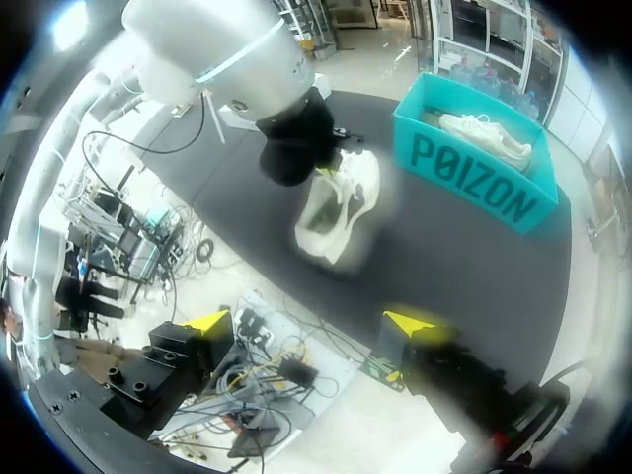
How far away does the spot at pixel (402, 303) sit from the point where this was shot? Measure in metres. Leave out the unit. 0.364
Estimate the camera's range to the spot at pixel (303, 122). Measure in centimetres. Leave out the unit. 20.3
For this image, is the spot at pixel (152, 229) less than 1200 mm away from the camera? no
